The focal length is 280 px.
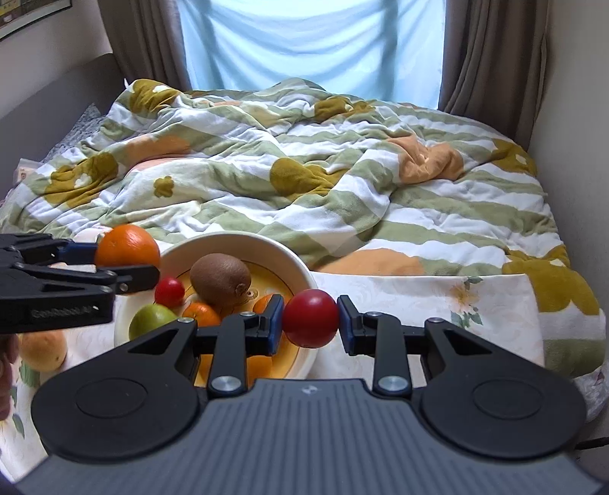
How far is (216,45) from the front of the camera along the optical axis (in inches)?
45.92

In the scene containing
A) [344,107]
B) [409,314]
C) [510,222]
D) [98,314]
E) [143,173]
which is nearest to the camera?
[98,314]

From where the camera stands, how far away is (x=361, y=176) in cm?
59.5

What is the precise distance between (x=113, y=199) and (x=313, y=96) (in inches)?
31.03

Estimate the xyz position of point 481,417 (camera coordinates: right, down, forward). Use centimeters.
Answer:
(3.6, 3.7, 4.1)

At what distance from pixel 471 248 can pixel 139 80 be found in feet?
4.12

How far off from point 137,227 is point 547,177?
115.4 centimetres

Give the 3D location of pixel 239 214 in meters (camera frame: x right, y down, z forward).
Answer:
(-0.152, -0.048, 0.613)

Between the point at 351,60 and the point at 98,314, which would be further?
the point at 351,60

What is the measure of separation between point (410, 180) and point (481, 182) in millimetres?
202

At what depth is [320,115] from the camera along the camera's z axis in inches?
36.07

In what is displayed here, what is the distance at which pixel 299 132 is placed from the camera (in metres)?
0.87

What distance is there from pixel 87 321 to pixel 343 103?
3.311 ft

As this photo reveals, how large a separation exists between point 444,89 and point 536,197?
0.69 m

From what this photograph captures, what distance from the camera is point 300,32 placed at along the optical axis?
3.474 feet

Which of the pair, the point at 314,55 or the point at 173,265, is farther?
the point at 314,55

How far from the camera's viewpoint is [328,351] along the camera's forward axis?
229mm

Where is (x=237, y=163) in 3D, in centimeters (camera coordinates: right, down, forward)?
(-17.8, -18.2, 68.3)

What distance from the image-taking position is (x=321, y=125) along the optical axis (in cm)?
90.0

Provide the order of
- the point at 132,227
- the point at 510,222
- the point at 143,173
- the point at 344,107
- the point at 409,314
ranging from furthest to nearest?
the point at 344,107 > the point at 143,173 > the point at 510,222 > the point at 409,314 > the point at 132,227

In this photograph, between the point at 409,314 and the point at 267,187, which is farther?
the point at 267,187

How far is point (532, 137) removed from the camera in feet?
2.73

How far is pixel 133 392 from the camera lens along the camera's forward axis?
0.05 m
